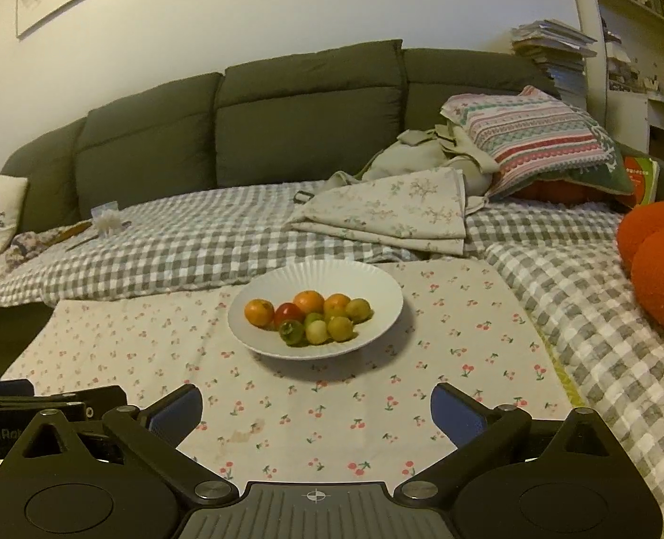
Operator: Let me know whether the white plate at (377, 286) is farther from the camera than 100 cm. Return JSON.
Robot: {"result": false}
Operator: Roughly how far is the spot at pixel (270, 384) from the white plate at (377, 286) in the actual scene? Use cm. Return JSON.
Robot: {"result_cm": 18.8}
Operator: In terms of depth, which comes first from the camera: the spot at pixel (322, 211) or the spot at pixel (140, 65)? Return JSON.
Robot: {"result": "spot at pixel (322, 211)"}
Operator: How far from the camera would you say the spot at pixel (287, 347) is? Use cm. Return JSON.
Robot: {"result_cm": 38.3}
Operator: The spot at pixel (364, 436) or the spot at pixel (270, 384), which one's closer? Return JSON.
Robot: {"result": "spot at pixel (364, 436)"}
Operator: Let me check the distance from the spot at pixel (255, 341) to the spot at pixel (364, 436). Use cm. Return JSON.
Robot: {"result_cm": 16.3}
